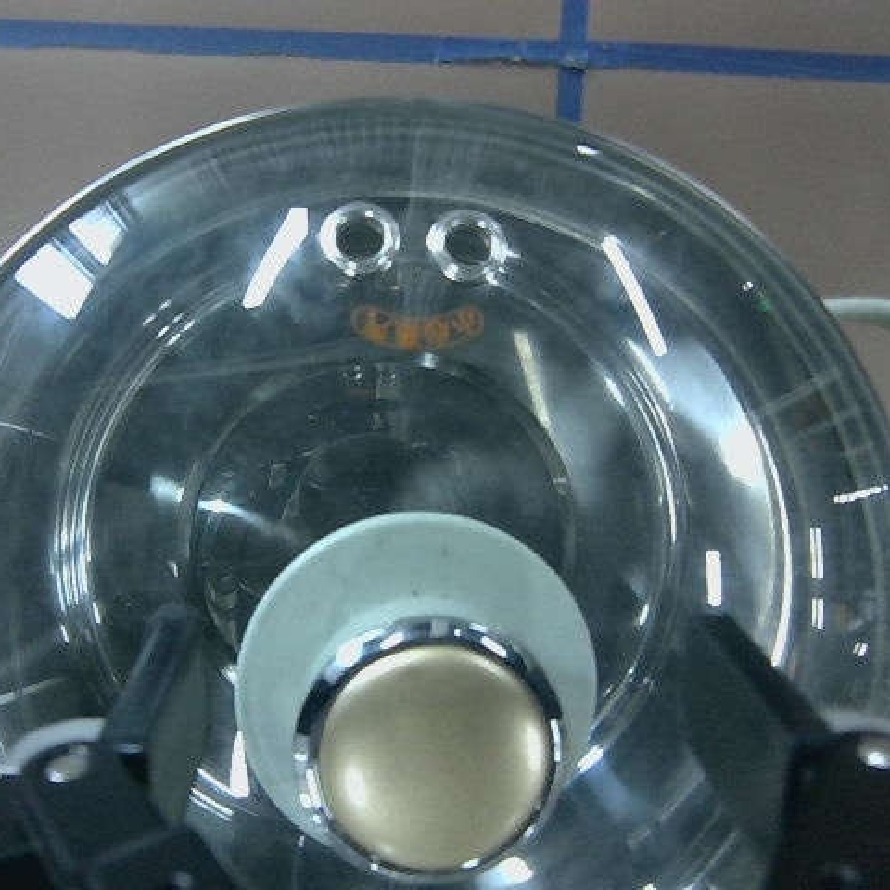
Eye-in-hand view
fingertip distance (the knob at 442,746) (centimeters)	2.5
